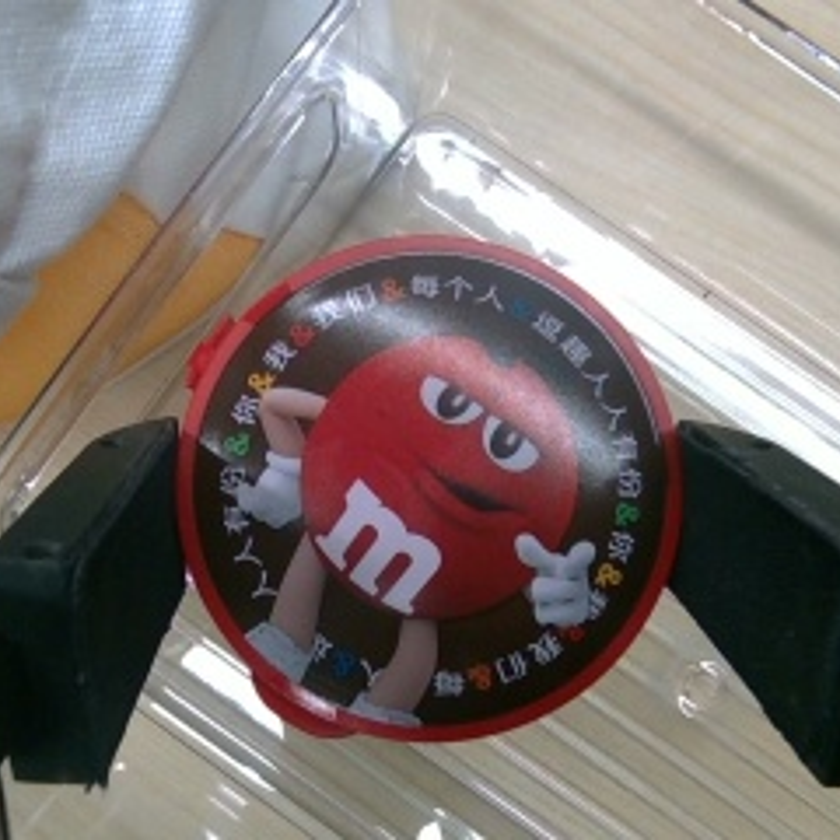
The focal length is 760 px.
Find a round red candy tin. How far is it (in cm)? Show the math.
Position in the image: (428, 463)
Edge pixels: (428, 239), (428, 740)
Span in pixels = 740 - 239 = 501 px
True span: about 5.2 cm
Distance = focal length * true span / span in pixels = 760 * 5.2 / 501 = 7.9 cm
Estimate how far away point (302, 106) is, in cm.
12.3
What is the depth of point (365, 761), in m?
0.171
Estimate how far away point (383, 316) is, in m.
0.080
